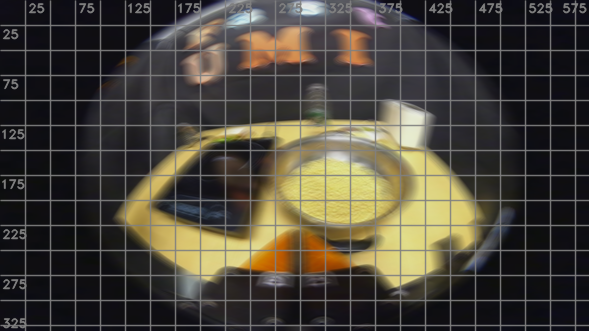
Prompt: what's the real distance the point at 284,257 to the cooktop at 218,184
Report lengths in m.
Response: roughly 0.218 m

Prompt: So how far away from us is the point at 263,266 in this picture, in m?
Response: roughly 0.080 m

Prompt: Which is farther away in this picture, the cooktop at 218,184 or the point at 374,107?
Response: the point at 374,107

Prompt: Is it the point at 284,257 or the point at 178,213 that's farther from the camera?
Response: the point at 178,213

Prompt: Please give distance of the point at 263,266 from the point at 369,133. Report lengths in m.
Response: roughly 0.586 m

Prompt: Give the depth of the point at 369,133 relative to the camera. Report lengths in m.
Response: roughly 0.512 m

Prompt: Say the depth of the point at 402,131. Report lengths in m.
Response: roughly 0.381 m

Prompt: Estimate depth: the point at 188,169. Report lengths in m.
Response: roughly 0.312 m

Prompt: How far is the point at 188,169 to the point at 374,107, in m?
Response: roughly 0.943 m

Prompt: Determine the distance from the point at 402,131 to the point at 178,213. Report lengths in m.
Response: roughly 0.650 m

